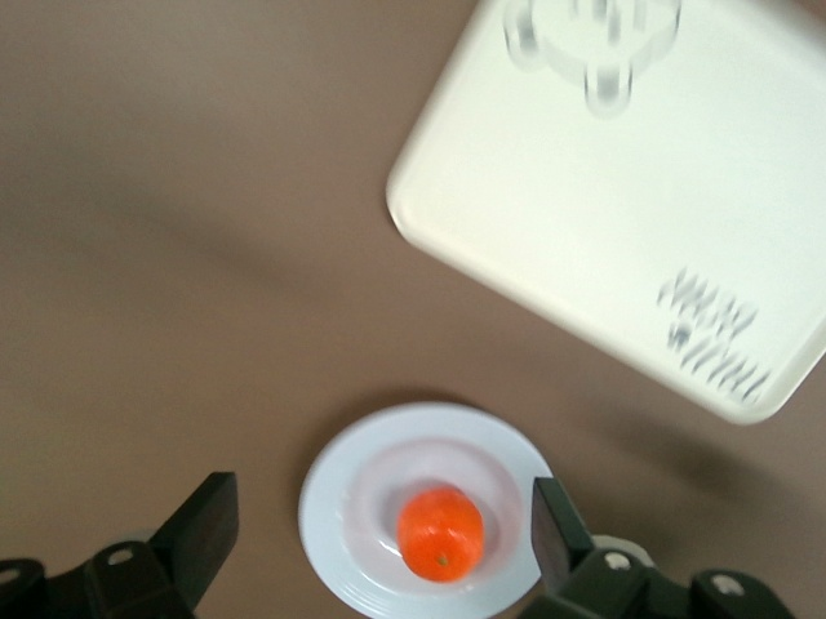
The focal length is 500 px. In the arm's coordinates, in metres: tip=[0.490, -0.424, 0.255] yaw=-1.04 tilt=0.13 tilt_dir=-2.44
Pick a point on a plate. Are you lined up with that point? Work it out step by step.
Plate: at (405, 450)
Spot straight below the gripper: (397, 324)
Offset right in the picture ≈ 0.004 m
Offset up in the picture ≈ -0.109 m
Picture right, in the arm's axes = (cos(yaw), sin(yaw)) = (cos(-1.04), sin(-1.04)) = (0.506, -0.862)
Picture up, in the arm's axes = (-sin(yaw), cos(yaw)) = (0.862, 0.506)
Move = offset right * picture right + offset up * picture up = 0.004 * (0.506, -0.862) + (-0.109) * (0.862, 0.506) = (-0.092, -0.059) m
Goal = tip + move = (0.490, -0.424) + (-0.092, -0.059) = (0.398, -0.483) m
Length of the move = sqrt((-0.092)^2 + (-0.059)^2) = 0.109 m
Lined up (within 0.02 m)? 0.109 >= 0.02, so no
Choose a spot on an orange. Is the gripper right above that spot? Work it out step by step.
Orange: at (440, 528)
Spot straight below the gripper: (397, 324)
Offset right in the picture ≈ 0.031 m
Offset up in the picture ≈ -0.162 m
Picture right, in the arm's axes = (cos(yaw), sin(yaw)) = (cos(-1.04), sin(-1.04)) = (0.506, -0.862)
Picture up, in the arm's axes = (-sin(yaw), cos(yaw)) = (0.862, 0.506)
Move = offset right * picture right + offset up * picture up = 0.031 * (0.506, -0.862) + (-0.162) * (0.862, 0.506) = (-0.124, -0.109) m
Goal = tip + move = (0.490, -0.424) + (-0.124, -0.109) = (0.366, -0.533) m
Length of the move = sqrt((-0.124)^2 + (-0.109)^2) = 0.165 m
Lined up (within 0.02 m)? 0.165 >= 0.02, so no
